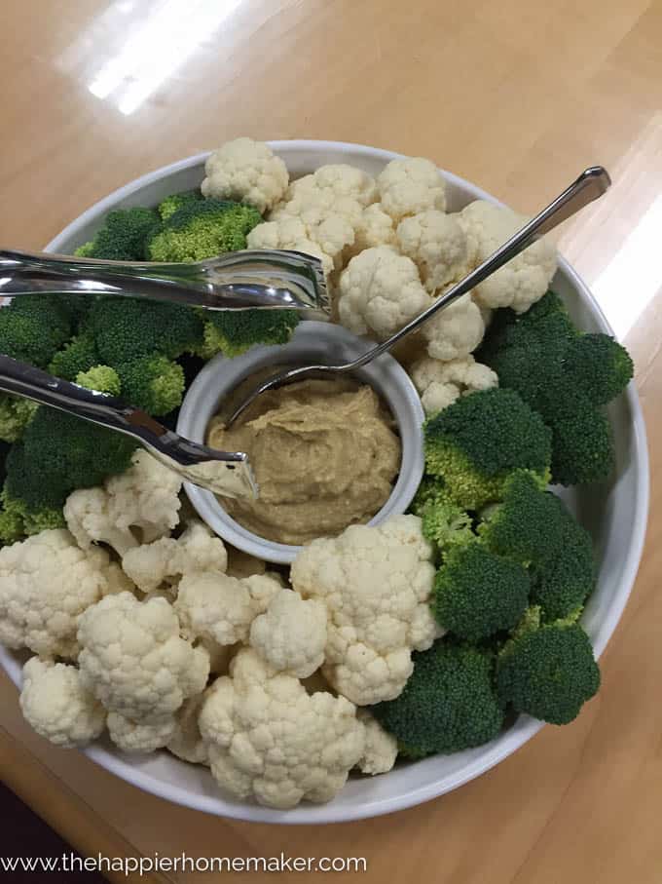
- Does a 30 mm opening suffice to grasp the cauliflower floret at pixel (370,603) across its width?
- no
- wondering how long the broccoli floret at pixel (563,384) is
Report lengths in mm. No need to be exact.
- About 69 mm.
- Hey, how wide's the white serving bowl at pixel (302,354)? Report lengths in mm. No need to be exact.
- About 95 mm across.
